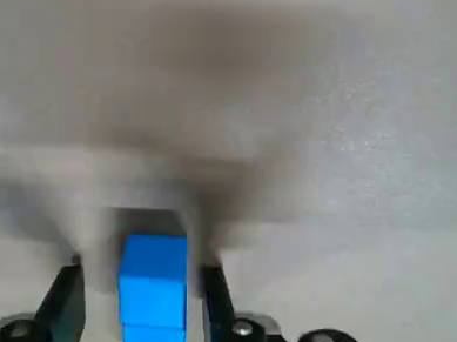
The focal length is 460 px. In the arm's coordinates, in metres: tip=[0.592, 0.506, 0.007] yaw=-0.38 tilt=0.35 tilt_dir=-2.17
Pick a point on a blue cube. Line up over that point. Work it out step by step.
Blue cube: at (153, 277)
Spot straight below the gripper: (144, 283)
Gap right in the image ≈ 0.006 m
Gap up in the image ≈ 0.023 m
Image right, in the arm's axes = (cos(yaw), sin(yaw)) = (cos(-0.38), sin(-0.38)) = (0.929, -0.371)
Image up, in the arm's axes = (-sin(yaw), cos(yaw)) = (0.371, 0.929)
Move = gap right * image right + gap up * image up = 0.006 * (0.929, -0.371) + 0.023 * (0.371, 0.929) = (0.014, 0.019) m
Target = tip + move = (0.592, 0.506) + (0.014, 0.019) = (0.606, 0.525) m
Distance to move = sqrt(0.014^2 + 0.019^2) = 0.024 m
Lined up already (within 0.02 m)? 0.024 >= 0.02, so no
